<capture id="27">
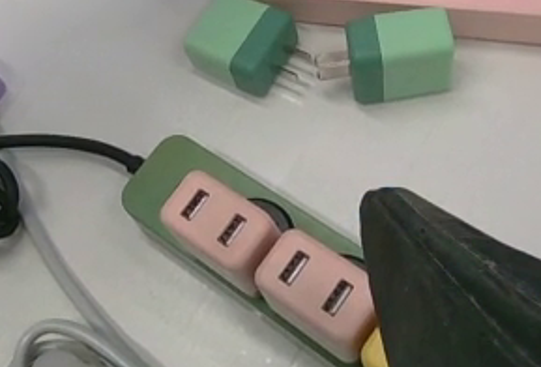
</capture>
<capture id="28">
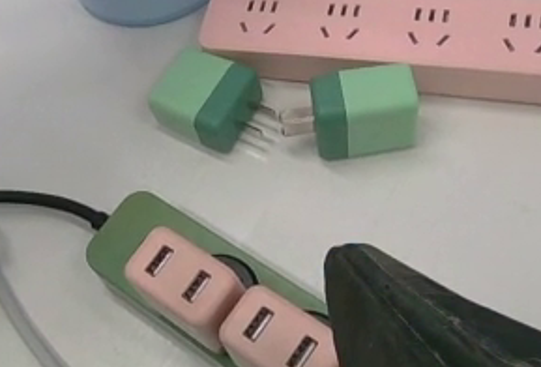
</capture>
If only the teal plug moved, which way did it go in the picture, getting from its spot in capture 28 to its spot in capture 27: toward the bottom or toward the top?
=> Toward the top.
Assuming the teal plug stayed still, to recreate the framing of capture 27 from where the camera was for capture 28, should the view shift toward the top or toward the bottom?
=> Toward the bottom.
